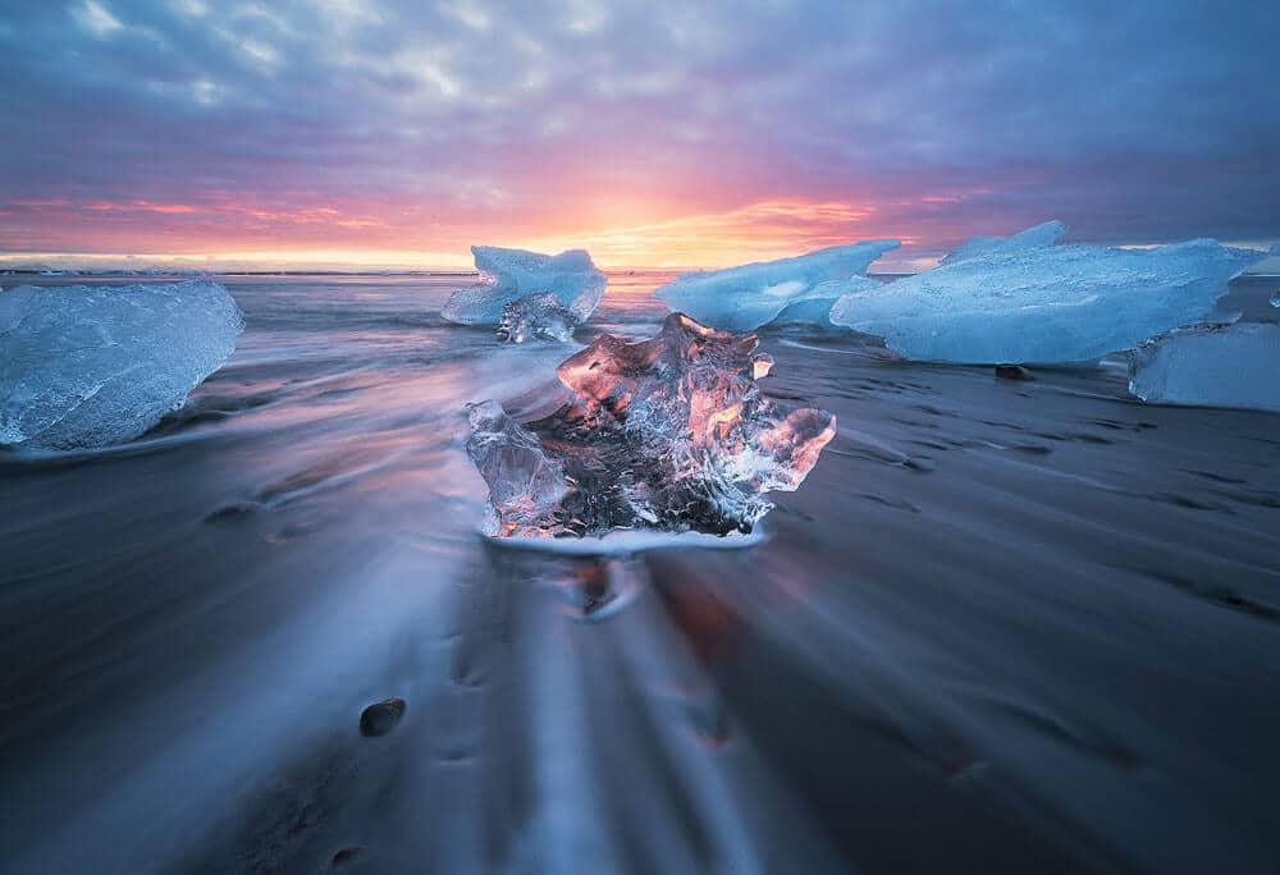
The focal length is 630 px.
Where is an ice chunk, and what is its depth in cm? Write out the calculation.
Pixel: (1042, 299)
Opposite edges: (831, 319), (1257, 257)
Apparent size = sqrt((1257 - 831)^2 + (319 - 257)^2) = 430 px
Physical size ≈ 210.0 cm
Depth = focal length * physical size / apparent size = 630 * 210.0 / 430 = 307.7 cm
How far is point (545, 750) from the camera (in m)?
1.014
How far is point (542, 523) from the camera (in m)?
1.395
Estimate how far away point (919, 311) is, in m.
3.237
